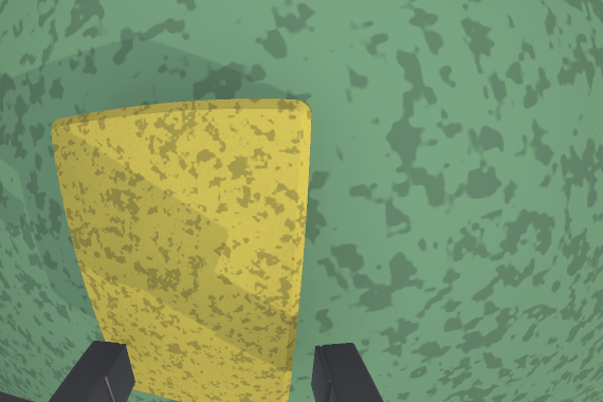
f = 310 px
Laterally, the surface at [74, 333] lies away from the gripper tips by 8.8 centimeters to the left.
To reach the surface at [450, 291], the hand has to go right.
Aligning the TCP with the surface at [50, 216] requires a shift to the left.
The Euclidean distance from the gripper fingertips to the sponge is 3.9 centimeters.
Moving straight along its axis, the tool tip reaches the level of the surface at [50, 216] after 3.9 centimeters.
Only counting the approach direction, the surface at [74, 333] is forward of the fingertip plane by 5.5 centimeters.
